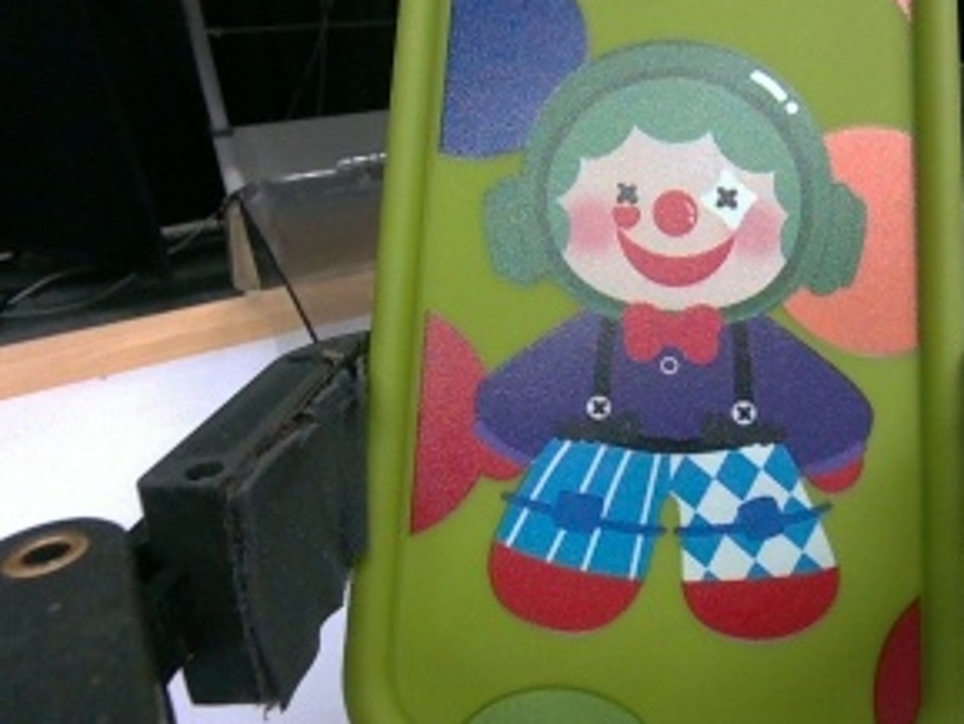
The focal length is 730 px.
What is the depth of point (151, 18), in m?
1.355
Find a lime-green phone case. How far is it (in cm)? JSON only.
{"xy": [662, 572], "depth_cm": 8.2}
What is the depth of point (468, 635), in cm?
8.1
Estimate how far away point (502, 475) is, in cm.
8.3
